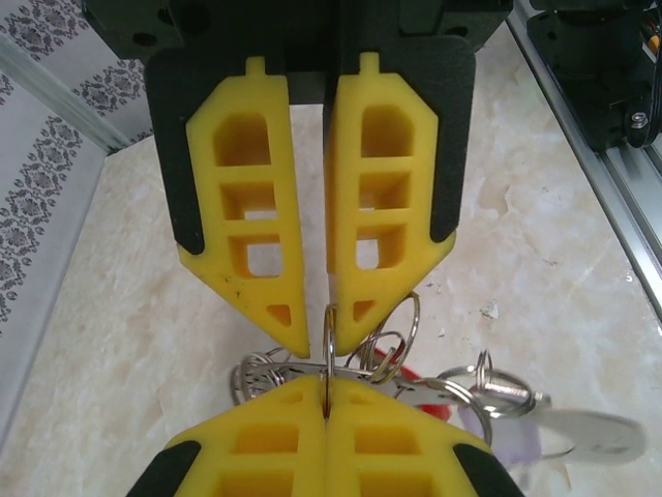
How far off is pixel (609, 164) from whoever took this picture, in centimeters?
33.6
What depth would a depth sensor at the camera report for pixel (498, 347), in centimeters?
30.7
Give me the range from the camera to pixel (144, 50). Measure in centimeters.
9.4
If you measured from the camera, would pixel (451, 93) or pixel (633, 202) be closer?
pixel (451, 93)
